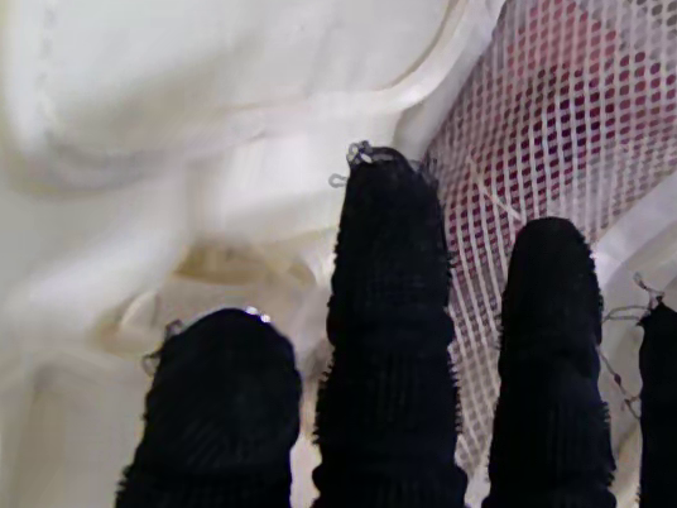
Where along the depth axis is the surface at (207, 173), counting from the camera, in centimetres?
13.7 centimetres.

What's the distance to the surface at (459, 36) from the camera position, in centimetres?
16.0 centimetres.

Give me the range from the camera to the surface at (438, 153). Report lengths in centimetres.
18.2 centimetres.

How far apart, point to point, are the surface at (369, 449) and the surface at (47, 0), in centimetres?
6.6 centimetres.

